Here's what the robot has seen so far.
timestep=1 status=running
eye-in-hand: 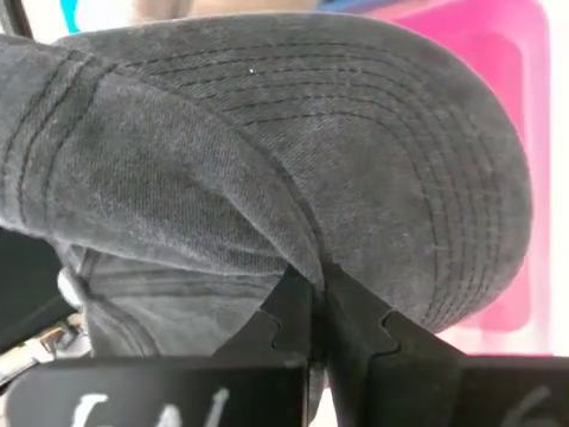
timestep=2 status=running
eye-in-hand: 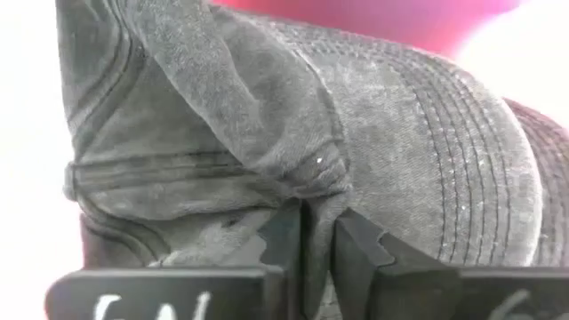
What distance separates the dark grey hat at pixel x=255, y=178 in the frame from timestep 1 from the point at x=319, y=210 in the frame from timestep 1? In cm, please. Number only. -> 2.2
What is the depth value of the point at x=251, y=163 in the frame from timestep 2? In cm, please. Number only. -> 9.1
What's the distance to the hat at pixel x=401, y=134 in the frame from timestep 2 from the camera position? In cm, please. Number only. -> 10.3
